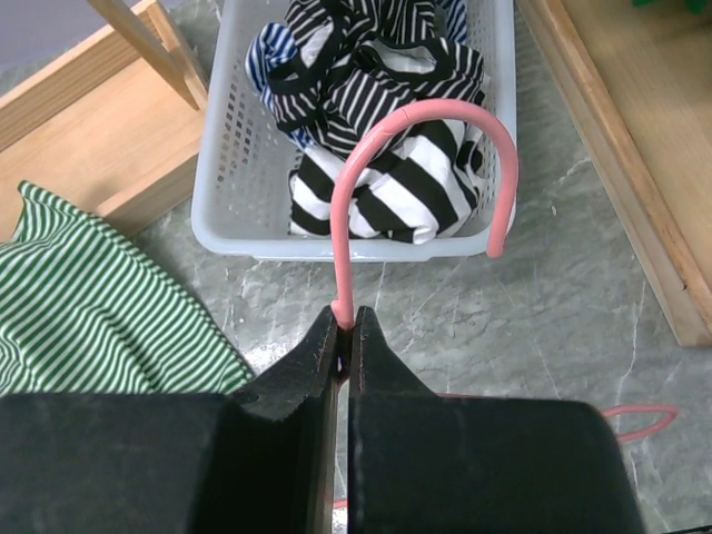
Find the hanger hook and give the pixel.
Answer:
(423, 117)

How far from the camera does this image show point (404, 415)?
33 millimetres

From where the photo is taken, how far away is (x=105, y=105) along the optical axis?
0.559 m

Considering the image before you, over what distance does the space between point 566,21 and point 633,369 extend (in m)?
0.323

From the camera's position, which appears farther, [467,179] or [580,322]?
[580,322]

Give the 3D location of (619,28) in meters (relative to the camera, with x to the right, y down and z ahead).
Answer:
(0.258, -0.240, 0.438)

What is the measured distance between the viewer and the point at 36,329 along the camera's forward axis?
434 millimetres

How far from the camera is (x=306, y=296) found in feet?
1.464

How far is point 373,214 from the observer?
32.5 cm

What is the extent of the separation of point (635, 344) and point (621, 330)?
16mm

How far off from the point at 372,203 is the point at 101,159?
0.402 m

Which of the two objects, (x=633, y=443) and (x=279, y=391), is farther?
(x=633, y=443)

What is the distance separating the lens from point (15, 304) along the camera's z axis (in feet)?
1.435

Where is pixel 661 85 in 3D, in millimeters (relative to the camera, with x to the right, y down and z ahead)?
(286, -173, 417)

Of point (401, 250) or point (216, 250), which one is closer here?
point (401, 250)

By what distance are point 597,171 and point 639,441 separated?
9.52 inches

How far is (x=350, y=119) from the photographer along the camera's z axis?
1.079 feet

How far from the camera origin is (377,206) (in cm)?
32.4
